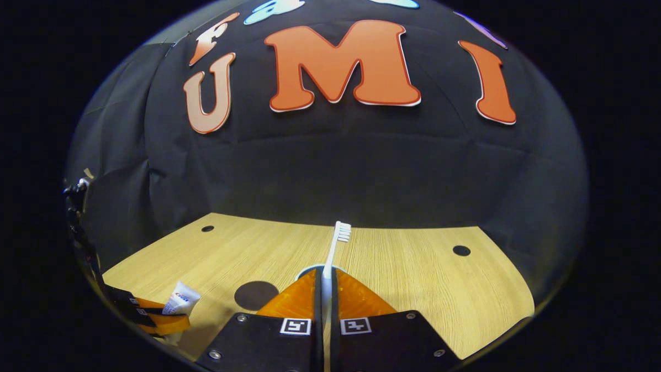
<question>From this vantage point, how far off is the toothbrush at <339, 232> (centimeters)? Reply in plain English.</question>
<answer>Maybe 17.0 cm.</answer>
<question>i need the depth for the coaster at <255, 294>
Report lengths in centimeters. Reply in plain English.</question>
<answer>Its depth is about 25.3 cm.</answer>
<question>Which is closest to the camera between the point at <347, 133> and the point at <237, 172>? Reply in plain English.</question>
<answer>The closer one is the point at <347, 133>.</answer>
<question>How far away does the point at <300, 330> sit from the point where this was shot (centimeters)? Reply in plain English.</question>
<answer>Around 5.5 cm.</answer>
<question>As seen in the photo, which lies farther from the camera: the point at <289, 320> or the point at <176, 193>? Reply in plain English.</question>
<answer>The point at <176, 193> is further away.</answer>
<question>Length of the straight line joining the coaster at <255, 294> and the point at <300, 330> (centimeters)? Reply in plain English.</question>
<answer>Roughly 27.6 cm in a straight line.</answer>
